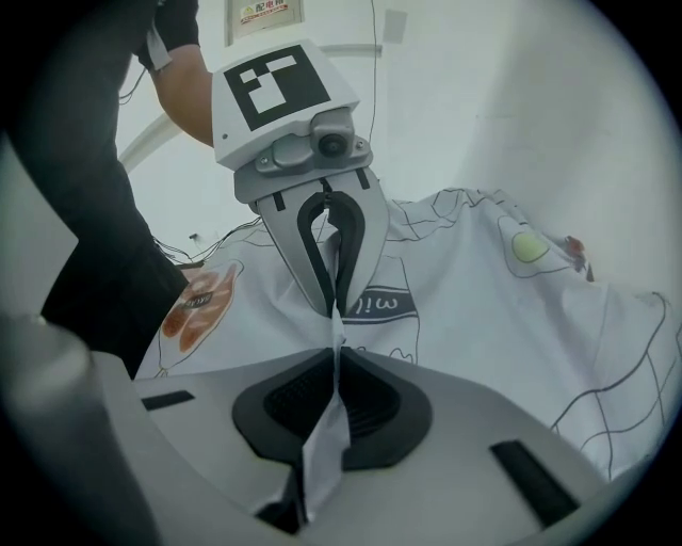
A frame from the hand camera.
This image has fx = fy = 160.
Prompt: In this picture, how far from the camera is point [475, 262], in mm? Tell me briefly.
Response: Point [475, 262] sits 181 mm from the camera.

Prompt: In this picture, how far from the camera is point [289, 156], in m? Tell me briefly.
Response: The distance between the lens and point [289, 156] is 0.087 m.

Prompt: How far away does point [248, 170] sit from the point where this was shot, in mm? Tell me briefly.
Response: Along the camera's viewing axis, point [248, 170] is 95 mm out.

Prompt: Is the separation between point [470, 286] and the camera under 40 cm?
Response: Yes.

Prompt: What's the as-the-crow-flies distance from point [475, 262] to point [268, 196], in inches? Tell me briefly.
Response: Straight-line distance, point [475, 262] to point [268, 196]: 9.8 in.

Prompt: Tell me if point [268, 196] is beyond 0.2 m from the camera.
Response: No.

